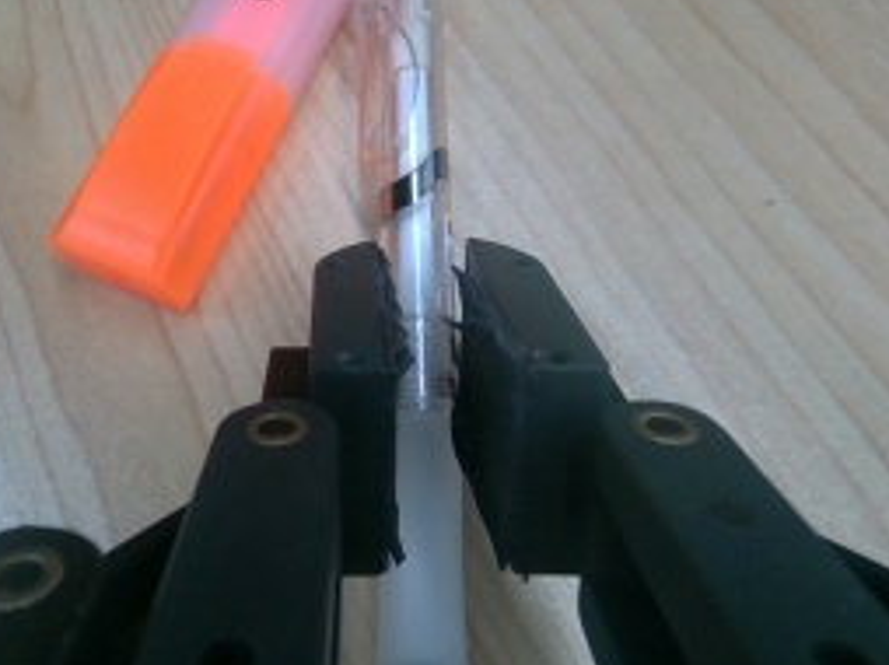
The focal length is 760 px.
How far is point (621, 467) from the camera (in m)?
0.063
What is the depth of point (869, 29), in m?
0.137
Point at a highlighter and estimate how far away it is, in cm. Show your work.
Position in the image: (152, 208)
Edge pixels: (186, 19), (307, 83)
Apparent size = sqrt((307 - 186)^2 + (83 - 19)^2) = 137 px
True size: about 2.2 cm
Distance = focal length * true size / apparent size = 760 * 2.2 / 137 = 12.2 cm
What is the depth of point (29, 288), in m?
0.125
